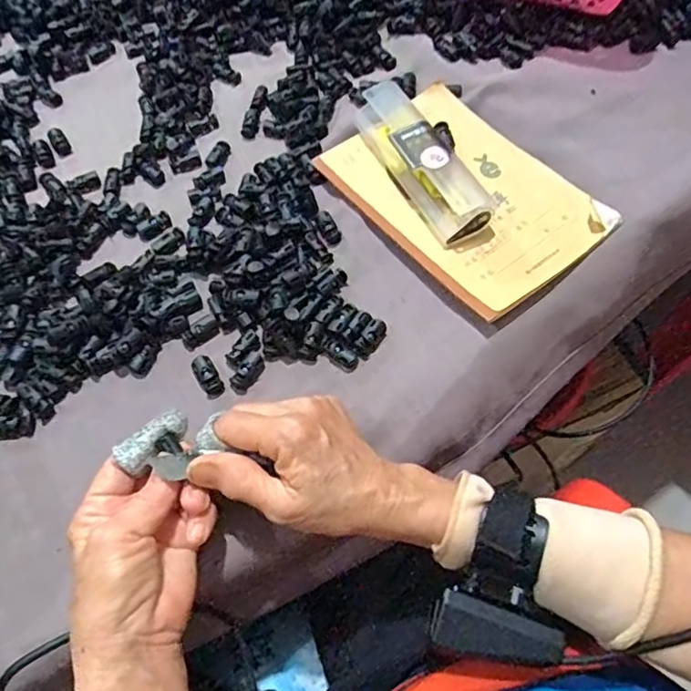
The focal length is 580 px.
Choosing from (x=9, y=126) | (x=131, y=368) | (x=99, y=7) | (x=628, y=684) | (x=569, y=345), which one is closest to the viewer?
(x=628, y=684)

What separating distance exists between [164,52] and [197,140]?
115mm

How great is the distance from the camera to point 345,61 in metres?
0.56

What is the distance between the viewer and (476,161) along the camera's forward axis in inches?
19.14

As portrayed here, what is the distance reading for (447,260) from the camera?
437 millimetres

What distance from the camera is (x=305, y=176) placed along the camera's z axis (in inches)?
19.04

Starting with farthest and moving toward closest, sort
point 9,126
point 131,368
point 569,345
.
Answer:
point 9,126 → point 569,345 → point 131,368

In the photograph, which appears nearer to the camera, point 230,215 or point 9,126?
point 230,215

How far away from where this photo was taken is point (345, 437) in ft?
1.11

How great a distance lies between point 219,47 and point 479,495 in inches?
19.29

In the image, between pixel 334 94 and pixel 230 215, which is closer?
pixel 230 215

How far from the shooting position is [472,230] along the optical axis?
1.445 feet

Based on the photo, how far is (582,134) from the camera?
490 mm

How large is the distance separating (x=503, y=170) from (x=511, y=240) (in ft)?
0.24

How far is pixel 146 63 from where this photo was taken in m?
0.56

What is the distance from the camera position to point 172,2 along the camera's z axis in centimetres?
58.2

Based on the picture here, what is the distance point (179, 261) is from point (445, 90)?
27.7cm

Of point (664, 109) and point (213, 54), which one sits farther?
point (213, 54)

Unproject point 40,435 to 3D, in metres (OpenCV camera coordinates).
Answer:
(-0.202, 0.060, 0.383)

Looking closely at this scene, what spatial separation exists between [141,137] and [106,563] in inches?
14.84

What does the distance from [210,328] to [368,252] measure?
13.6cm

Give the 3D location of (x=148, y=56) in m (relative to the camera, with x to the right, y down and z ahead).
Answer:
(-0.196, -0.287, 0.573)

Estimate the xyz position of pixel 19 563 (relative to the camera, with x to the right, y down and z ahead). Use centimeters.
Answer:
(-19.1, 12.8, 33.9)
